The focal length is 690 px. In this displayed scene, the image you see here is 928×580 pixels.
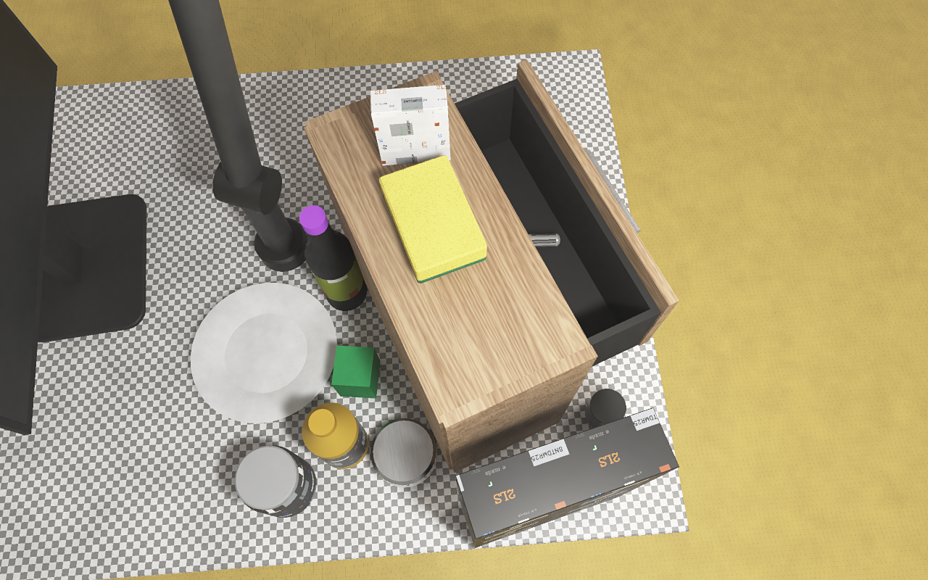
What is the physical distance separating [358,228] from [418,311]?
0.356 feet

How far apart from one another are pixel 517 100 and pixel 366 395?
43.1cm

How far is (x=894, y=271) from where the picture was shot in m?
1.684

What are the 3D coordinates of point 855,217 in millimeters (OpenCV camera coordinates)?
(982, -183, 1741)

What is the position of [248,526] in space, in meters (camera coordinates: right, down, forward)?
(-0.277, 0.303, 0.889)

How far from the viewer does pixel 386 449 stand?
88.9cm

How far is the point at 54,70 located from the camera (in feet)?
3.309

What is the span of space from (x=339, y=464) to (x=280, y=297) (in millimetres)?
264

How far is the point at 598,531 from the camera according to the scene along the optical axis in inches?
34.73

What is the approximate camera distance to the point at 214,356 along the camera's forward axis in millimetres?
965

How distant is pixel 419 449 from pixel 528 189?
0.360m

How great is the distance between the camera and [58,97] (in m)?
1.144

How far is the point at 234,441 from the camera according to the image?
93.0 centimetres

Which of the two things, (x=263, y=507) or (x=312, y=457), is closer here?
(x=263, y=507)

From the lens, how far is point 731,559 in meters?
1.447

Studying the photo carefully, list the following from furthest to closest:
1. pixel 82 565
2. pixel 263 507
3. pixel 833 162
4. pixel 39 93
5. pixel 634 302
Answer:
1. pixel 833 162
2. pixel 39 93
3. pixel 82 565
4. pixel 263 507
5. pixel 634 302

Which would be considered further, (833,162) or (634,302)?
(833,162)
